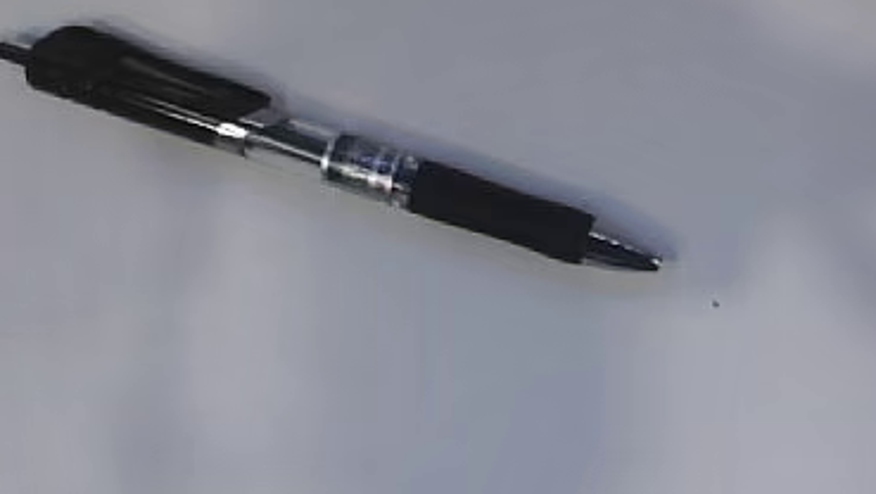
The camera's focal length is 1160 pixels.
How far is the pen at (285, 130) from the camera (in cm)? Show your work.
Real size ~ 14.7 cm
Edges: (14, 40), (656, 254)
Apparent size = sqrt((656 - 14)**2 + (254 - 40)**2) = 677 px
Depth = focal length * real size / apparent size = 1160 * 14.7 / 677 = 25.2 cm
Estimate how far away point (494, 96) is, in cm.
24.7
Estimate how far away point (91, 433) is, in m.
0.264
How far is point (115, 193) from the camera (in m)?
0.257
